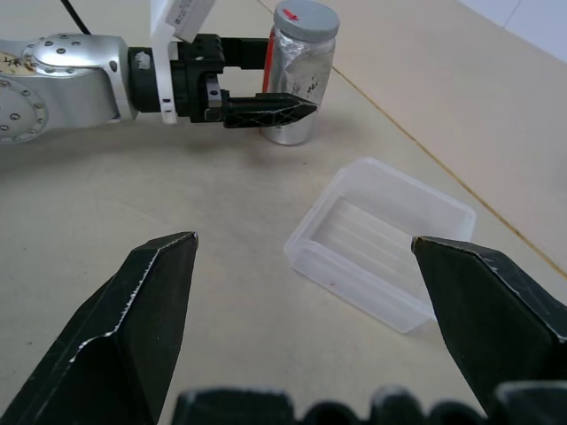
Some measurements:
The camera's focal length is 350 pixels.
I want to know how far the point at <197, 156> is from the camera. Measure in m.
0.303 m.
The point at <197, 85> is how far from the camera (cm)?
25.3 cm.
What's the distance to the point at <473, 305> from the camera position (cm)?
7.4 cm.
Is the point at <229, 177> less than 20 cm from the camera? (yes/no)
No.
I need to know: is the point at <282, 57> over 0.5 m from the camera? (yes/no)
No.
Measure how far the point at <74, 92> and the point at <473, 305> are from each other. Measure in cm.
26.2 cm.
